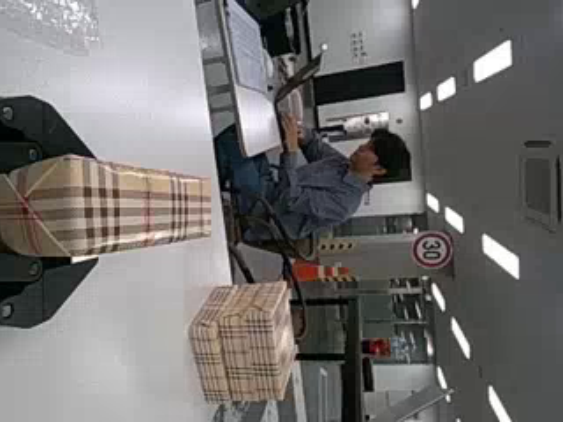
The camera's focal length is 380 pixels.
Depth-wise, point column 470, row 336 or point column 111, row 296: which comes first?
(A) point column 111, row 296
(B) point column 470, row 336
(A) point column 111, row 296
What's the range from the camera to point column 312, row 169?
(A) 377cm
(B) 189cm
(B) 189cm
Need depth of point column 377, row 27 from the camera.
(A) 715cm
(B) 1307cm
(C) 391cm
(A) 715cm
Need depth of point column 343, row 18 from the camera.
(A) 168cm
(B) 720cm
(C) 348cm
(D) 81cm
(B) 720cm
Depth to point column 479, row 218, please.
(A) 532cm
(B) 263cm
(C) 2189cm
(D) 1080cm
(A) 532cm
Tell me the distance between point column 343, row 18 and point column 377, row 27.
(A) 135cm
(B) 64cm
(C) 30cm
(B) 64cm
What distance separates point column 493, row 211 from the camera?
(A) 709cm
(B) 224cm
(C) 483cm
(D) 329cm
(C) 483cm
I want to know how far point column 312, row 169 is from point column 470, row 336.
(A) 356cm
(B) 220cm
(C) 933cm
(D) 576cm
(D) 576cm
